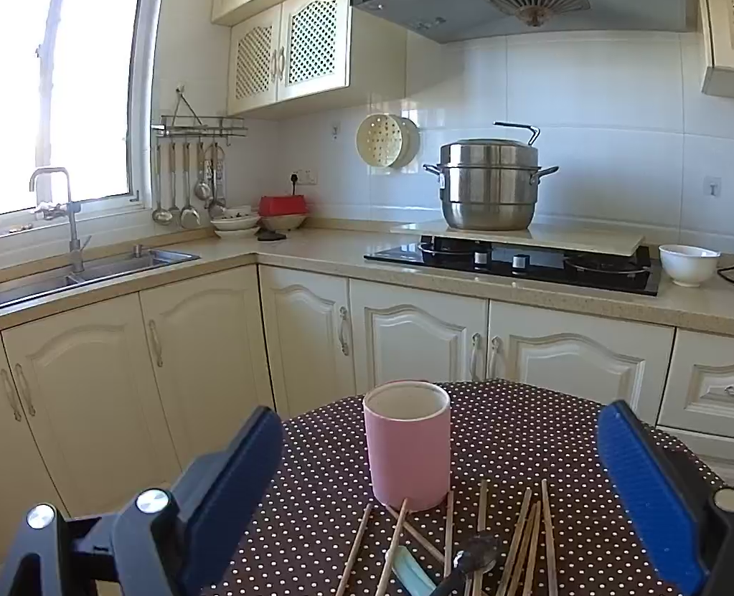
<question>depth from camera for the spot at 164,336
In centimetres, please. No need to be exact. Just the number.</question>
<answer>119</answer>
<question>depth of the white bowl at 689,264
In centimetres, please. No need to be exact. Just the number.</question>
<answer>78</answer>
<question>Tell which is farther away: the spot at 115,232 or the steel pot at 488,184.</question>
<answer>spot at 115,232</answer>
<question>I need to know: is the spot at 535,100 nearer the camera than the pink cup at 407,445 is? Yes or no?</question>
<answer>No.</answer>
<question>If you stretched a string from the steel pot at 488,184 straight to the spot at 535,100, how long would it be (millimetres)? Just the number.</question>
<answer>464</answer>
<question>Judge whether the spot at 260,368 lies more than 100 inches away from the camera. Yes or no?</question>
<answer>No.</answer>
